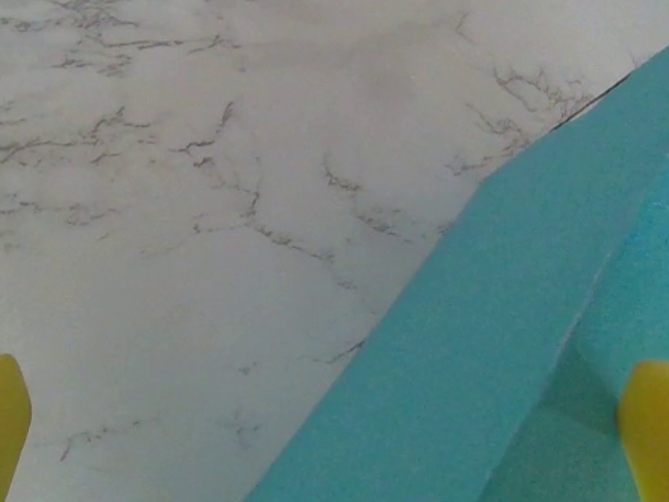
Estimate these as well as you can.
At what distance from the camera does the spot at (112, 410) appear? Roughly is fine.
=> 19 centimeters
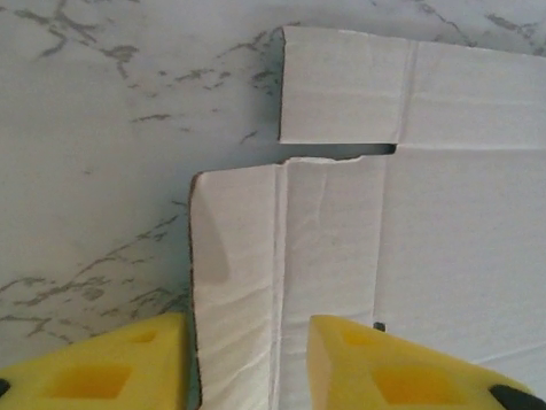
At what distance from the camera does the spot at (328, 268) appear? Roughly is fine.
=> 11 centimeters
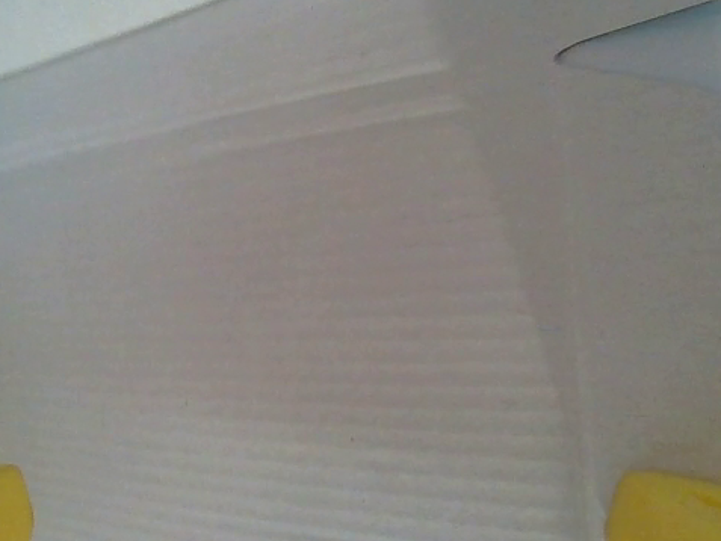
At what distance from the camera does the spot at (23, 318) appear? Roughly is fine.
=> 16 centimeters
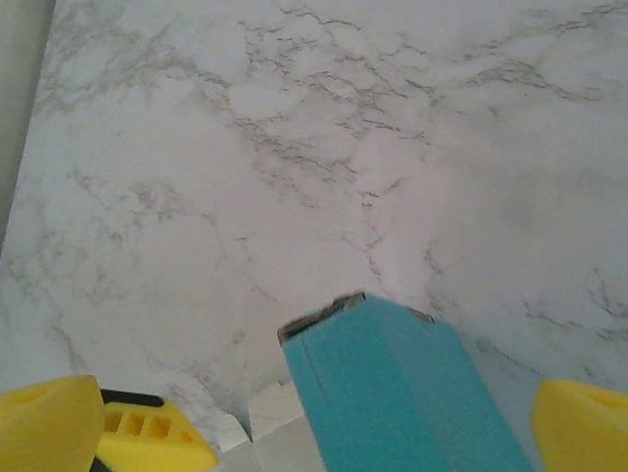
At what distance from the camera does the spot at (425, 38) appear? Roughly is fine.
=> 26 centimeters
